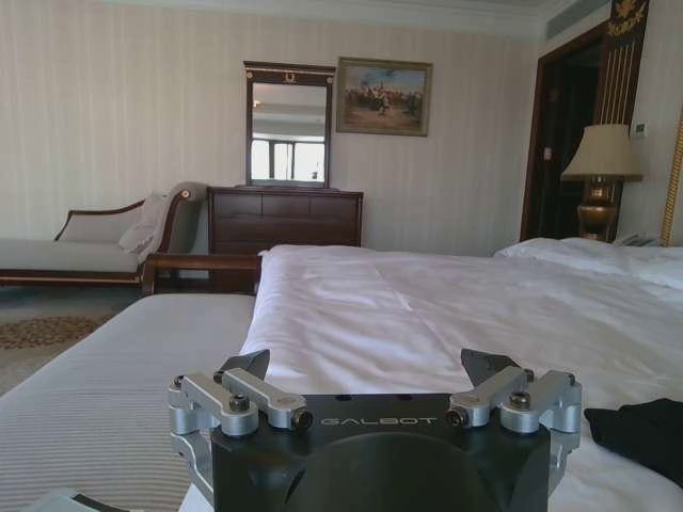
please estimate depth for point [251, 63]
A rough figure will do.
It's about 335 centimeters away.
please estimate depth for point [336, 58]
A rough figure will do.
It's about 351 centimeters away.
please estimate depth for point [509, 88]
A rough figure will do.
It's about 371 centimeters away.
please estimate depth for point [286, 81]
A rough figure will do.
It's about 343 centimeters away.
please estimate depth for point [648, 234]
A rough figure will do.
It's about 245 centimeters away.
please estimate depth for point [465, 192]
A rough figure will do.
It's about 380 centimeters away.
